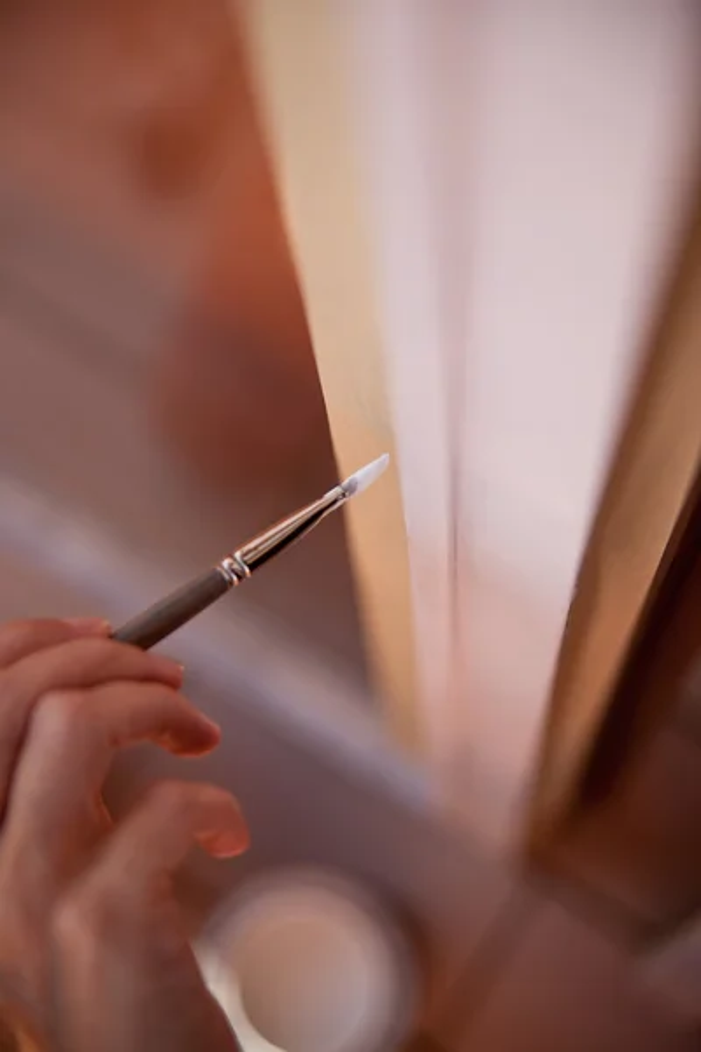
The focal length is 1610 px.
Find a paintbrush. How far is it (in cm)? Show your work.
Location: (242, 563)
Opposite edges: (120, 640), (386, 462)
Size in pixels = √((386 - 120)² + (640 - 462)²) = 320 px
Physical size ≈ 7.3 cm
Distance from the camera = focal length × physical size / size in pixels = 1610 × 7.3 / 320 = 36.7 cm
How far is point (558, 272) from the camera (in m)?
0.25
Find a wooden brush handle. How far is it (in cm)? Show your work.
Location: (174, 611)
Opposite edges: (121, 642), (225, 577)
Size in pixels = √((225 - 121)² + (642 - 577)²) = 123 px
Physical size ≈ 2.8 cm
Distance from the camera = focal length × physical size / size in pixels = 1610 × 2.8 / 123 = 36.7 cm
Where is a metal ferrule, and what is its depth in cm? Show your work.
Location: (281, 535)
Opposite edges: (225, 572), (344, 491)
Size in pixels = √((344 - 225)² + (572 - 491)²) = 144 px
Physical size ≈ 3.3 cm
Distance from the camera = focal length × physical size / size in pixels = 1610 × 3.3 / 144 = 36.9 cm
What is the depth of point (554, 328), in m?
0.26
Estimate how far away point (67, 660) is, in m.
0.35
